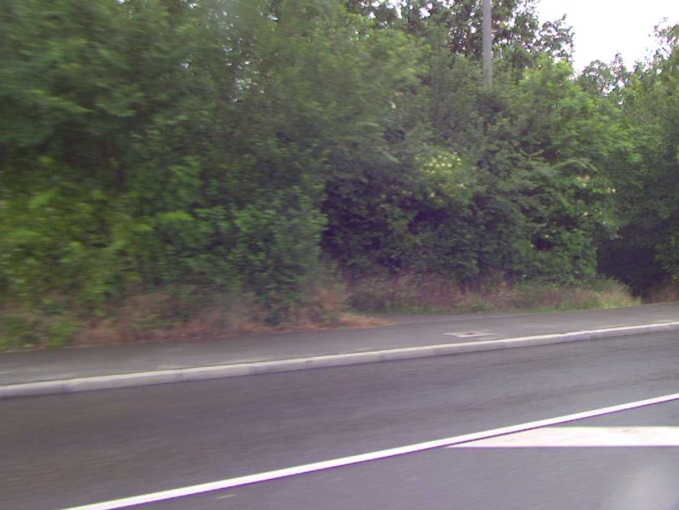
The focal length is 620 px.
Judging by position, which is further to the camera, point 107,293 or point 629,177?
point 629,177

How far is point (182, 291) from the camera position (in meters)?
10.1

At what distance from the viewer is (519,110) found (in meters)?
15.8

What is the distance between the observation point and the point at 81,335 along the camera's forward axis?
934 centimetres

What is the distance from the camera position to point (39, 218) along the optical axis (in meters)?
9.30

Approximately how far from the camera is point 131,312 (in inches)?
381

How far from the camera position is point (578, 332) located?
32.6 ft

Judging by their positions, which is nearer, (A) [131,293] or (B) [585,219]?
(A) [131,293]

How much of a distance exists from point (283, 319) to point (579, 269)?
945cm

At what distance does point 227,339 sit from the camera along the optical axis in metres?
10.2

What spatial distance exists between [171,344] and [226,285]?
1211mm

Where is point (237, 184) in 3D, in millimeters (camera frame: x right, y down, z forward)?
(-1675, -1149, 10642)

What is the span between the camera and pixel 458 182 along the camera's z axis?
14586mm

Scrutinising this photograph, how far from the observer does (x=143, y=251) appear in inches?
394

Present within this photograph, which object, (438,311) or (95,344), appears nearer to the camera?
(95,344)

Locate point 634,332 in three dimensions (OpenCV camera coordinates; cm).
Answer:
(520, 131, 1044)

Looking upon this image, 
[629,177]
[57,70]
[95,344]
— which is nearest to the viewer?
[57,70]

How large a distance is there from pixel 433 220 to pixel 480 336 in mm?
6830

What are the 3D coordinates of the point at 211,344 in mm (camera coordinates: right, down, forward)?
(-2032, 1371, 10333)

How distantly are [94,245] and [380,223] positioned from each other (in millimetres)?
7177

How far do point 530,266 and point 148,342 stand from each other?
9831 millimetres

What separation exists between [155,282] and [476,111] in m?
9.81

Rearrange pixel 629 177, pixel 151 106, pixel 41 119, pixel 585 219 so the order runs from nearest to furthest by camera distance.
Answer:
pixel 41 119, pixel 151 106, pixel 585 219, pixel 629 177
